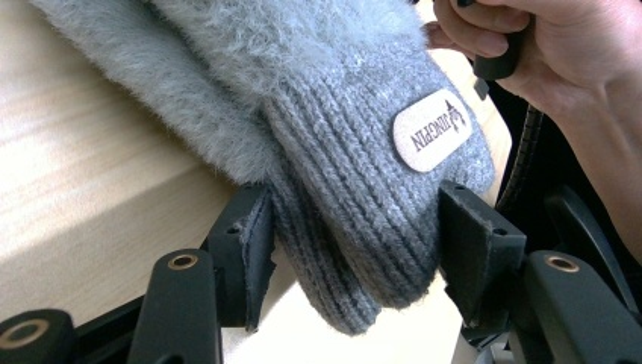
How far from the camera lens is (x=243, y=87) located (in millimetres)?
87

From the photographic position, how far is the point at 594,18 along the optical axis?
0.15 m

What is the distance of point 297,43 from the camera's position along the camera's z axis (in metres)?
0.09

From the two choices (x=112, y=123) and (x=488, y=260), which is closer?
(x=488, y=260)

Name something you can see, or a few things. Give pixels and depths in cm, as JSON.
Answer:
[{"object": "ribbed knit cuff", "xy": [356, 197], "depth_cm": 8.4}, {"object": "tan label", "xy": [432, 131], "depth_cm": 9.4}]

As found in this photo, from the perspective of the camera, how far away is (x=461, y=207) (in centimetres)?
8.2

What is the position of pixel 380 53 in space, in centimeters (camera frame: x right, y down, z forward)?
(1.7, -3.7, 9.4)

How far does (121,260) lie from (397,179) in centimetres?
9.2

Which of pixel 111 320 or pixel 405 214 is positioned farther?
pixel 405 214

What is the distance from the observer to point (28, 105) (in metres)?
0.10

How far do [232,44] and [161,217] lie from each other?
0.07 metres

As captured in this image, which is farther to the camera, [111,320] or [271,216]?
[271,216]

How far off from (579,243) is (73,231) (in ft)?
1.50

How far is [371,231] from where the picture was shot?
8.4 centimetres

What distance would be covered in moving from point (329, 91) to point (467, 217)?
4.7 centimetres

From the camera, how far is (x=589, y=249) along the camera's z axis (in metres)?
0.36

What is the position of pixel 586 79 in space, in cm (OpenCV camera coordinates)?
(14.4, -5.6, 17.7)

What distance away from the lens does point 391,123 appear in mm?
89
